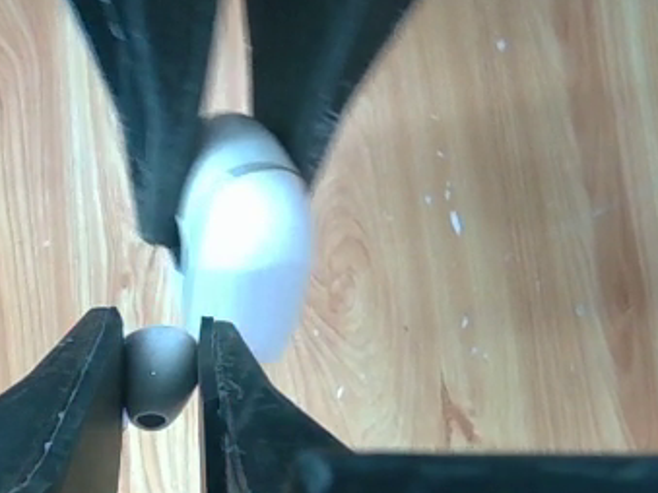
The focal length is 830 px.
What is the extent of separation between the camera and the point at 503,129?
13.00 inches

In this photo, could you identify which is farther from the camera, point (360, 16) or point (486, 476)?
point (360, 16)

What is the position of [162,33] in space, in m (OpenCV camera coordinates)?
(-0.028, -0.035, 0.134)

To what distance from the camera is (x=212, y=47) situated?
5.59 inches

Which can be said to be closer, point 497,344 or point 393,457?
point 393,457

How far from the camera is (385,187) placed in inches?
13.20

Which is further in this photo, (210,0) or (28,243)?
(28,243)

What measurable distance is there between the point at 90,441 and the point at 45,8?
31.8 cm

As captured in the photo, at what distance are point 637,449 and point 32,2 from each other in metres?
0.310

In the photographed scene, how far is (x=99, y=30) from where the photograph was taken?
0.559 ft

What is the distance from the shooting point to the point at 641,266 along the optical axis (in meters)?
0.319

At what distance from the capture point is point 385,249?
0.333 meters

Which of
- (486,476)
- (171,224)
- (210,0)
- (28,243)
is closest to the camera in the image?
(486,476)

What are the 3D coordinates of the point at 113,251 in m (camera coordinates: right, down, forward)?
(-0.093, 0.002, 0.350)

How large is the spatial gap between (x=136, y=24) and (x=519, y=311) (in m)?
0.225

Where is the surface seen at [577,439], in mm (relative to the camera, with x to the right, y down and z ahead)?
(87, 69, 317)

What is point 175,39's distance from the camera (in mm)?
136

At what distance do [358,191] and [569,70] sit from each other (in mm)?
90

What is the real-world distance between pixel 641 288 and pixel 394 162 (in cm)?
9.9

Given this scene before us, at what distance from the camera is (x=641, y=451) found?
31.4 cm

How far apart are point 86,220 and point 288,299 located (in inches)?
8.45

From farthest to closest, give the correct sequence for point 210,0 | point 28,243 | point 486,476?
point 28,243
point 210,0
point 486,476

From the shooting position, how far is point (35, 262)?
35.5cm
